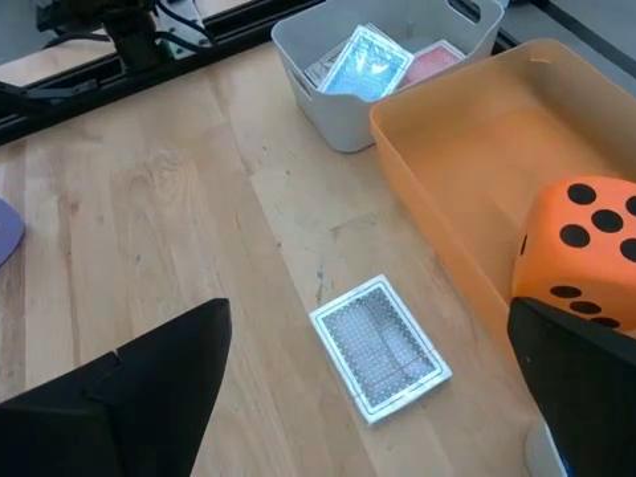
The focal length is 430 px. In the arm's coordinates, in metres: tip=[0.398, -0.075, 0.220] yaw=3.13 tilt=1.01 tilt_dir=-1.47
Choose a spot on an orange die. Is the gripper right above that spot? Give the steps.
Orange die: at (598, 252)
Spot straight below the gripper: (400, 461)
Offset right in the picture ≈ 0.126 m
Offset up in the picture ≈ 0.092 m
Picture right, in the arm's axes = (cos(yaw), sin(yaw)) = (cos(3.13), sin(3.13)) = (-1.000, 0.012)
Picture up, in the arm's axes = (-sin(yaw), cos(yaw)) = (-0.012, -1.000)
Move = offset right × picture right + offset up × picture up = 0.126 × (-1.000, 0.012) + 0.092 × (-0.012, -1.000) = (-0.127, -0.090) m
New position = tip + move = (0.398, -0.075) + (-0.127, -0.090) = (0.271, -0.165) m
Length of the move = √((-0.127)² + (-0.090)²) = 0.156 m
Lined up (within 0.02 m)? 0.156 ≥ 0.02, so no
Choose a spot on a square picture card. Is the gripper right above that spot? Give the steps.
Square picture card: at (380, 347)
Spot straight below the gripper: (400, 461)
Offset right in the picture ≈ -0.007 m
Offset up in the picture ≈ 0.070 m
Picture right, in the arm's axes = (cos(yaw), sin(yaw)) = (cos(3.13), sin(3.13)) = (-1.000, 0.012)
Picture up, in the arm's axes = (-sin(yaw), cos(yaw)) = (-0.012, -1.000)
Move = offset right × picture right + offset up × picture up = -0.007 × (-1.000, 0.012) + 0.070 × (-0.012, -1.000) = (0.006, -0.070) m
New position = tip + move = (0.398, -0.075) + (0.006, -0.070) = (0.404, -0.145) m
Length of the move = √(0.006² + (-0.070)²) = 0.070 m
Lined up (within 0.02 m)? 0.070 ≥ 0.02, so no
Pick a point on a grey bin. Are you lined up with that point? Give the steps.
Grey bin: at (365, 60)
Spot straight below the gripper: (400, 461)
Offset right in the picture ≈ 0.002 m
Offset up in the picture ≈ 0.341 m
Picture right, in the arm's axes = (cos(yaw), sin(yaw)) = (cos(3.13), sin(3.13)) = (-1.000, 0.012)
Picture up, in the arm's axes = (-sin(yaw), cos(yaw)) = (-0.012, -1.000)
Move = offset right × picture right + offset up × picture up = 0.002 × (-1.000, 0.012) + 0.341 × (-0.012, -1.000) = (-0.006, -0.341) m
New position = tip + move = (0.398, -0.075) + (-0.006, -0.341) = (0.392, -0.416) m
Length of the move = √((-0.006)² + (-0.341)²) = 0.341 m
Lined up (within 0.02 m)? 0.341 ≥ 0.02, so no
